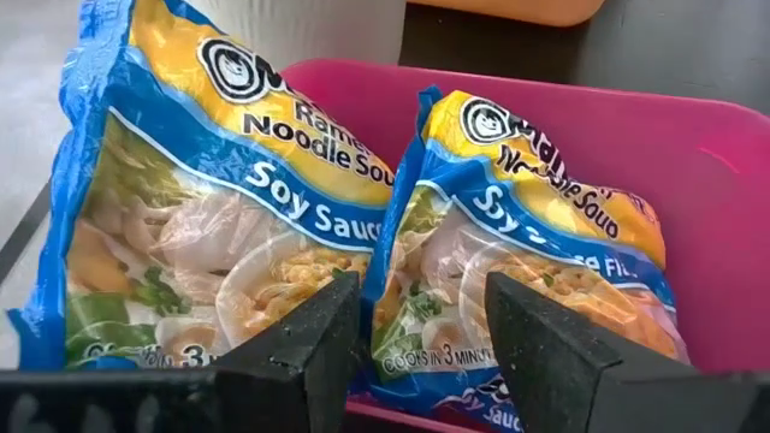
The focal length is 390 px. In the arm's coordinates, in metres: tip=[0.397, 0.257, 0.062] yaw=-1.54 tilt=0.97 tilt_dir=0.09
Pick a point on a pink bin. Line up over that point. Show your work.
Pink bin: pixel (722, 168)
Going straight down, the gripper lands at: (424, 301)
Gap right in the image ≈ 0.116 m
Gap up in the image ≈ 0.052 m
Image right, in the arm's axes = (cos(yaw), sin(yaw)) = (cos(-1.54), sin(-1.54)) = (0.031, -1.000)
Image up, in the arm's axes = (-sin(yaw), cos(yaw)) = (1.000, 0.031)
Move = gap right × image right + gap up × image up = 0.116 × (0.031, -1.000) + 0.052 × (1.000, 0.031) = (0.056, -0.114) m
Goal = tip + move = (0.397, 0.257) + (0.056, -0.114) = (0.453, 0.143) m
Distance to move = √(0.056² + (-0.114)²) = 0.127 m
Already lined up (within 0.02 m)? 0.127 ≥ 0.02, so no
